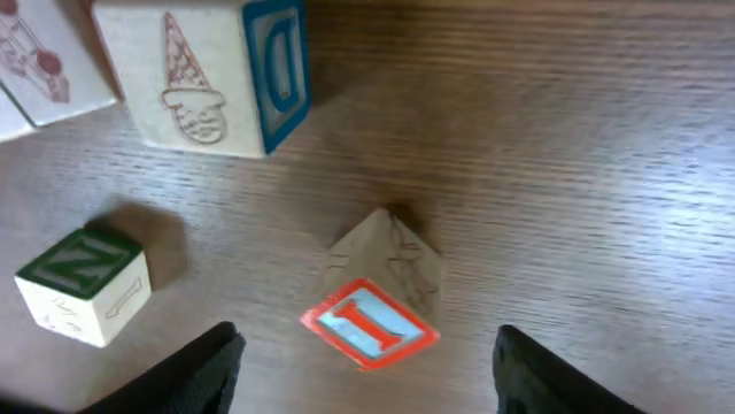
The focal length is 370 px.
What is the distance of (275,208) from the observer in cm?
12.6

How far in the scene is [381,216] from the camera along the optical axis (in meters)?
0.11

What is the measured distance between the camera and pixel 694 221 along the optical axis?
97 millimetres

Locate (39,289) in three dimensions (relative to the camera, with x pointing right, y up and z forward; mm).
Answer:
(-116, -30, 131)

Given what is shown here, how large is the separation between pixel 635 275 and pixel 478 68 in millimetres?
79

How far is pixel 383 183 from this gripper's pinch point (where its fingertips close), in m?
0.04

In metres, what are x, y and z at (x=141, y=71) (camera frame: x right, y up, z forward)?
(-0.044, 0.026, 0.073)

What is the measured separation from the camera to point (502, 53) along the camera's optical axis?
0.280 feet

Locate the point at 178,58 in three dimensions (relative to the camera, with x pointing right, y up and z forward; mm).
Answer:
(-35, 28, 70)

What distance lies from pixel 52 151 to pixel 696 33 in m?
0.19

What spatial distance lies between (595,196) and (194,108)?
0.331 feet

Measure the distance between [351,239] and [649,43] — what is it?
8.7 cm

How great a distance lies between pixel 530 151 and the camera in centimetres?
9.6

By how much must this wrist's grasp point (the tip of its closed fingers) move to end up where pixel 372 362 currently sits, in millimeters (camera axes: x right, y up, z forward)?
(3, -11, 15)

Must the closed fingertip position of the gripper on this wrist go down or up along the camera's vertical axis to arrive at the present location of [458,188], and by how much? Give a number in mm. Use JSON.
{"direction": "up", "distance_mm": 40}

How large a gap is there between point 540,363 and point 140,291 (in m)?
0.16

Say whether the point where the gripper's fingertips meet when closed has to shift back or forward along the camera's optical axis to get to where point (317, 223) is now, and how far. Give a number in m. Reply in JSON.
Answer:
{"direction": "forward", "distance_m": 0.031}

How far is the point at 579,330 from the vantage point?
127 millimetres

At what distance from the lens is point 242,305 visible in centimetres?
16.0

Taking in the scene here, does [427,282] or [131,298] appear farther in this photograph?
[131,298]

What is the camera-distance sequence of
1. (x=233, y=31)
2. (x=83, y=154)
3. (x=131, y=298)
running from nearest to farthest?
(x=233, y=31), (x=83, y=154), (x=131, y=298)

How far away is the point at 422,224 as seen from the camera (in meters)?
0.12

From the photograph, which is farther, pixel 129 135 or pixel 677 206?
pixel 129 135

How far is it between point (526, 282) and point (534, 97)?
0.200 ft

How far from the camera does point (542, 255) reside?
11.4cm

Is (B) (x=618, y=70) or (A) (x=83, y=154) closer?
(B) (x=618, y=70)

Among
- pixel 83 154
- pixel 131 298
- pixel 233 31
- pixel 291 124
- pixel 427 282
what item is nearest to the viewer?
pixel 233 31
